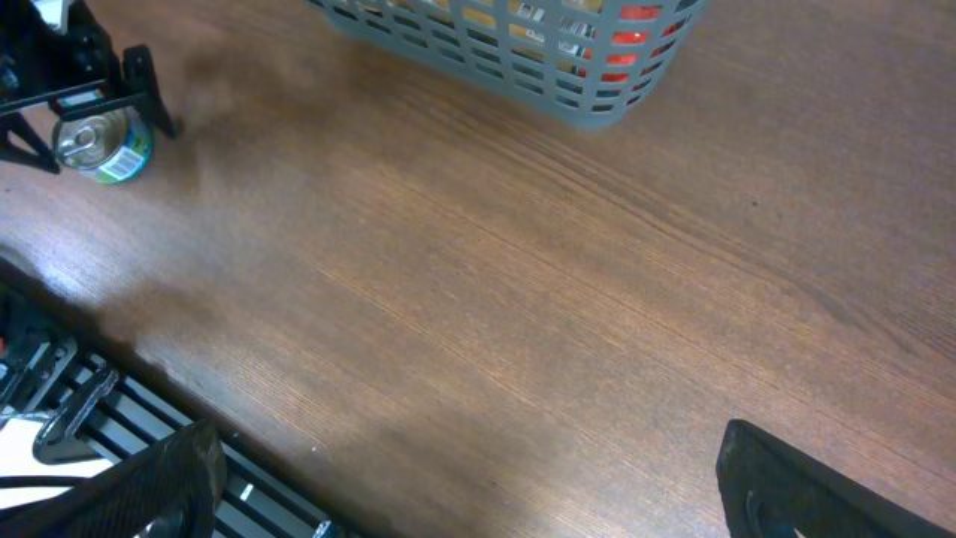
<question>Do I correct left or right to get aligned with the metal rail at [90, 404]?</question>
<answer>Left.</answer>
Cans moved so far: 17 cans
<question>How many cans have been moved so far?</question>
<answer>17 cans have been moved so far.</answer>
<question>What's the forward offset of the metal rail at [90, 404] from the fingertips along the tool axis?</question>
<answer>Roughly 232 millimeters.</answer>
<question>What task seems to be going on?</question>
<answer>A robot arm seems to be picking up or placing a can near a basket.</answer>
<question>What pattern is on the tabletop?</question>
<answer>wood grain</answer>
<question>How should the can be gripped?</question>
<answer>firmly around its sides</answer>
